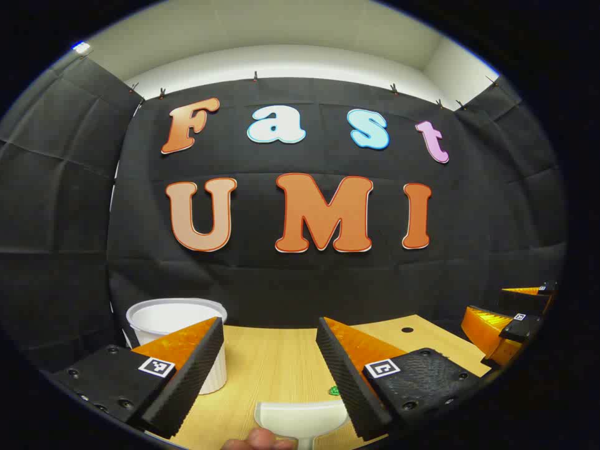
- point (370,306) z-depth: 27.2 inches
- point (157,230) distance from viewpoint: 24.5 inches
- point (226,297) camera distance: 24.6 inches
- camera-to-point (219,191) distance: 25.5 inches
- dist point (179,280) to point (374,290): 29.1 inches
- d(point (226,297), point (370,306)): 21.5 inches
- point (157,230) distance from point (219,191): 12.2 inches
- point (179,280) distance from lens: 24.4 inches
